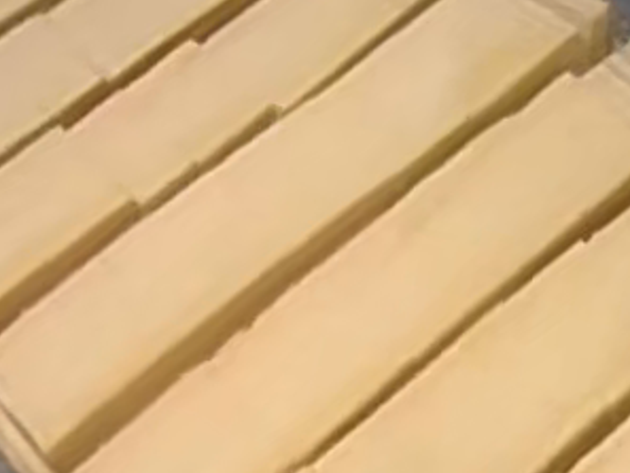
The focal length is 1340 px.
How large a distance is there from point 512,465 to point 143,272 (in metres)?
0.221

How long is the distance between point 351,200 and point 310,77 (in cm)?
9.0

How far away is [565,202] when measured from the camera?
63.7cm

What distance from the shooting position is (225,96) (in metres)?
0.740

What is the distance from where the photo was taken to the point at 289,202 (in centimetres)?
68.4

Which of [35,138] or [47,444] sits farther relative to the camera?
[35,138]

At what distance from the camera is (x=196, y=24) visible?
0.776m

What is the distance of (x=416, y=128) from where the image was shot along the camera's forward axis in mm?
690

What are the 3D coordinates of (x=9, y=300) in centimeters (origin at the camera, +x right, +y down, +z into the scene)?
(-15.2, 3.3, 69.2)

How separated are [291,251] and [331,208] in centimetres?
3.0

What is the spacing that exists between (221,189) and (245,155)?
0.022 meters

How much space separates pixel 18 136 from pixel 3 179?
2.7 cm

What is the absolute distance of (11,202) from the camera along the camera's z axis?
2.395 ft

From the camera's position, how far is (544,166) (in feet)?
2.147

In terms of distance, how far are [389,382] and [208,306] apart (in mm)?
104

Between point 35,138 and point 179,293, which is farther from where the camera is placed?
point 35,138

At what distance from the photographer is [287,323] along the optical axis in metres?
0.647

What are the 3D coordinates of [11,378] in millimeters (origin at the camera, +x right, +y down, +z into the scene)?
(-146, 69, 666)

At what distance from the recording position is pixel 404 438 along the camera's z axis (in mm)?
594

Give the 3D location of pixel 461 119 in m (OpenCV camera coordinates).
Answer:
(0.075, -0.060, 0.689)
